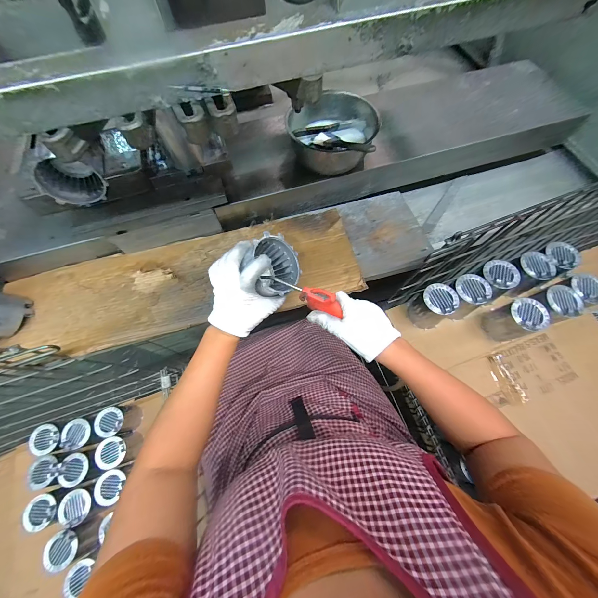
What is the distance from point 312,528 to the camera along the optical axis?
0.716 feet

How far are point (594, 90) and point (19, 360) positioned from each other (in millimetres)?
1391

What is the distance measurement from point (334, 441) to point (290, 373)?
1.023ft

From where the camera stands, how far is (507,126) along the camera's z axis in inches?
23.73

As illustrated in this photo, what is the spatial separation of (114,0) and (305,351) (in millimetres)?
610

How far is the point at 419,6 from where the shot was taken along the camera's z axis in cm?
27.6

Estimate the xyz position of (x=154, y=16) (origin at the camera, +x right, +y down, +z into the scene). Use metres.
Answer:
(-0.139, -0.271, 0.242)

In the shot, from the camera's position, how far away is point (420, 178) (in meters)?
0.621

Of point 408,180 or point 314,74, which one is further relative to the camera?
point 408,180

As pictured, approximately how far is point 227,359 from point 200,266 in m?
0.238

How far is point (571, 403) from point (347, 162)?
811 millimetres

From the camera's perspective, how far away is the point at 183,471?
30.5 cm

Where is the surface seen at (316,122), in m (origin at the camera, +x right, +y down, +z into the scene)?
(0.038, -0.382, 0.547)

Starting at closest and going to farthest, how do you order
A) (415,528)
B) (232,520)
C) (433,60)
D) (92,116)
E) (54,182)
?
1. (415,528)
2. (232,520)
3. (92,116)
4. (54,182)
5. (433,60)

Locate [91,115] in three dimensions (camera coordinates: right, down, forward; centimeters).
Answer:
(-22.6, -19.9, 27.5)

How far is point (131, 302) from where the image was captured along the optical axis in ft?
1.653

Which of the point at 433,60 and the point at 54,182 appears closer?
the point at 54,182

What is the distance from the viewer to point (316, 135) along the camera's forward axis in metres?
0.555

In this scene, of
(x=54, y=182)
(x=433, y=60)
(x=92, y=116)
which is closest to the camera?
(x=92, y=116)

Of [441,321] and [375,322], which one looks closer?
[375,322]

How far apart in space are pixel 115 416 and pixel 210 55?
97.7 cm

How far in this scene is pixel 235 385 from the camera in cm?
60.7

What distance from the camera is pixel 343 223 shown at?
22.59 inches
